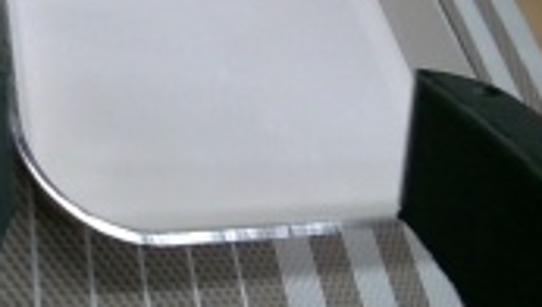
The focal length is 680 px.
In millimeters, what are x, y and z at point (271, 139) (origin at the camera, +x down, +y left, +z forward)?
(-4, 1, 198)

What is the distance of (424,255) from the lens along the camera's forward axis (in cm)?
20.7

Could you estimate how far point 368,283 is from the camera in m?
0.19

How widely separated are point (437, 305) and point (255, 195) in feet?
0.19

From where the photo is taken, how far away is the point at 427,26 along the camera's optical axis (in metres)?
0.24

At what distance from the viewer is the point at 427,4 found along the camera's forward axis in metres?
0.24

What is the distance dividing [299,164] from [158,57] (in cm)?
5.0

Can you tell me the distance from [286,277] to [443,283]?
0.168ft

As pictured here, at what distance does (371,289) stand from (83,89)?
9.3 cm

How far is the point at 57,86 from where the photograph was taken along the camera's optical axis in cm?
16.8

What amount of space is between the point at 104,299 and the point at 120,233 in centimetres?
2.1

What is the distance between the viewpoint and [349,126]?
216 millimetres

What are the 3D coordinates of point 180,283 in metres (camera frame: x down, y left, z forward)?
(0.030, 0.022, 0.163)

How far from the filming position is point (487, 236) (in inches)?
3.52

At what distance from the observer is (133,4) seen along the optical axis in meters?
0.19

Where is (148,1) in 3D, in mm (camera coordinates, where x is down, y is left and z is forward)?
(-45, 37, 198)

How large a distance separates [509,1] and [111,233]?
225mm

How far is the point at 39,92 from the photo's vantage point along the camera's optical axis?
165 millimetres
